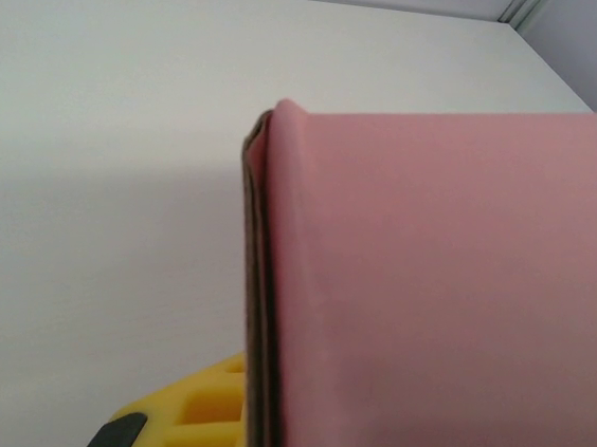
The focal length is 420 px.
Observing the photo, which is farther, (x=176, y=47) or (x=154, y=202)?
(x=176, y=47)

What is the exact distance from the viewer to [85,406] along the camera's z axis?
0.202 meters

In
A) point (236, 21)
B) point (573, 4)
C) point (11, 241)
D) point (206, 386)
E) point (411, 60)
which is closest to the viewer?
point (206, 386)

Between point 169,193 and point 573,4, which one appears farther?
point 573,4

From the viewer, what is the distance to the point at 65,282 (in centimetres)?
23.0

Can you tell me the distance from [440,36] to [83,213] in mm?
521

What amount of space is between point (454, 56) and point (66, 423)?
1.874 ft

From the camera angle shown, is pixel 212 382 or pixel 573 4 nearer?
pixel 212 382

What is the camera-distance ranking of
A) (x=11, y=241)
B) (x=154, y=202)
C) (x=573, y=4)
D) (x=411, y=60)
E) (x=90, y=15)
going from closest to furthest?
1. (x=11, y=241)
2. (x=154, y=202)
3. (x=90, y=15)
4. (x=411, y=60)
5. (x=573, y=4)

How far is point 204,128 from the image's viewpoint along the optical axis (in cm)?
33.0

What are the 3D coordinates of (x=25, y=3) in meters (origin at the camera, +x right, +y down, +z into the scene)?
(-0.231, -0.186, 0.338)

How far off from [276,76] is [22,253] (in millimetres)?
268

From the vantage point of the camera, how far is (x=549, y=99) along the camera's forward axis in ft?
1.880

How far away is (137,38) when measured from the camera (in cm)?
36.1

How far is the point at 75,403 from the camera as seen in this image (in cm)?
20.2

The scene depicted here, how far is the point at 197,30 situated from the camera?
0.396 meters

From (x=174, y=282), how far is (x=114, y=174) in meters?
0.090

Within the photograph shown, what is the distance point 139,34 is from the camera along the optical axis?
366 mm

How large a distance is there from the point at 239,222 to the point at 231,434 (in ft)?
0.819

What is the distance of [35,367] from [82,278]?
0.052 meters

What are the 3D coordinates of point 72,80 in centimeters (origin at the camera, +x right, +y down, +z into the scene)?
(-17.5, -11.0, 31.1)

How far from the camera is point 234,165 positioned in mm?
320

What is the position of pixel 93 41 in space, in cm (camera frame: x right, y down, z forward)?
(-17.4, -15.4, 34.1)
